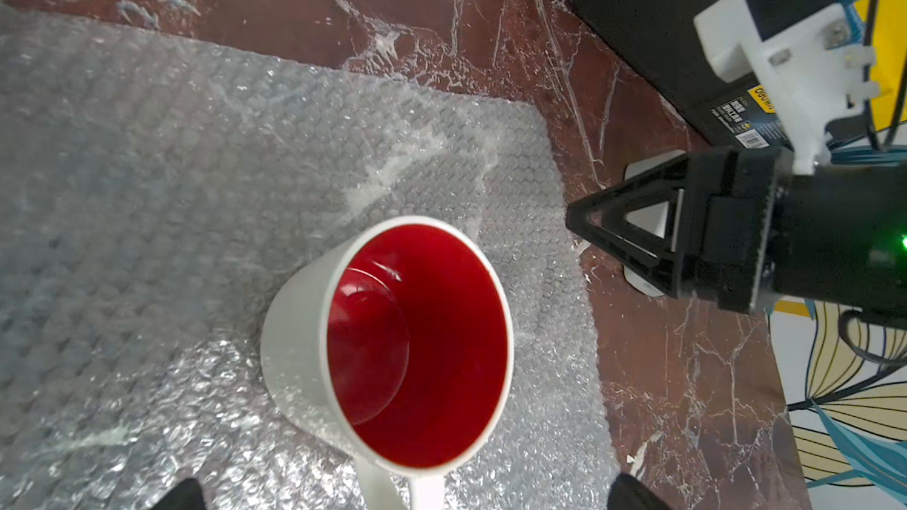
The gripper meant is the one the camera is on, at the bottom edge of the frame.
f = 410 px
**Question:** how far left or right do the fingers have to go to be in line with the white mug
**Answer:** left 0.8 centimeters

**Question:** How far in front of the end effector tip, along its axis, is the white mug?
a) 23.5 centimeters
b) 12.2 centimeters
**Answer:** b

